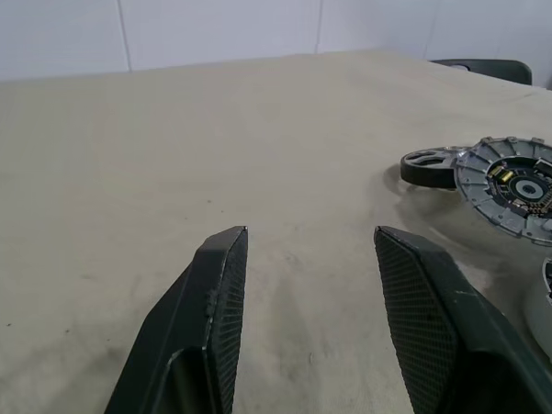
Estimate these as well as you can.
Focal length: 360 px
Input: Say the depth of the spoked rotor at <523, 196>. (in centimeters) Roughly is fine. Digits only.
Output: 22
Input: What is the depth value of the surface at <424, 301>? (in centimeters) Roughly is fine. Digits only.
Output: 7
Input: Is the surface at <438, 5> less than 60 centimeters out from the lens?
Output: no
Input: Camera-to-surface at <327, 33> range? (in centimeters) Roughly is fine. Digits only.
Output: 78
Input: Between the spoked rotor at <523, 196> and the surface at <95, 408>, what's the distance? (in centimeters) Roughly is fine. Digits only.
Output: 26
